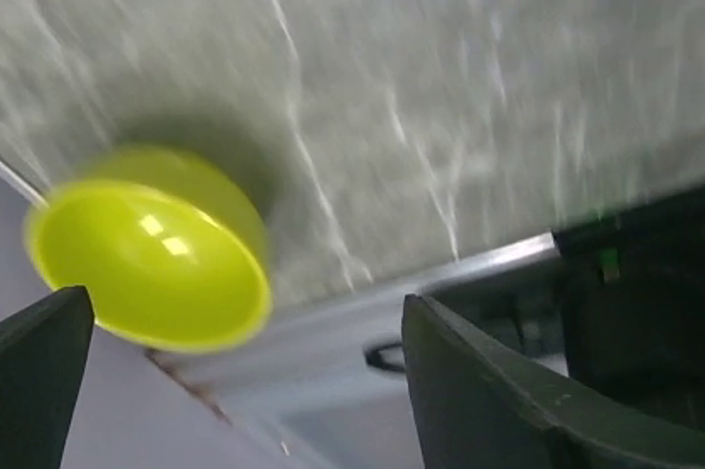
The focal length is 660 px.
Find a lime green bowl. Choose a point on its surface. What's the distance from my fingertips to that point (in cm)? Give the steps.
Where the fingertips would meet: at (244, 305), depth: about 14.9 cm
Lime green bowl: at (162, 238), depth: about 33.8 cm
Forward = object depth - fingertip depth = 33.8 - 14.9 = 18.9 cm
Right of the fingertips: about -4.9 cm
Down from the fingertips: about -1.2 cm
Straight-line distance = sqrt(forward^2 + right^2 + down^2) = sqrt(18.9^2 + (-4.9)^2 + (-1.2)^2) = 19.6 cm
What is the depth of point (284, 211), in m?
0.335
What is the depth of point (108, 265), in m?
0.337
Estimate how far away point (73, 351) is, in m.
0.137
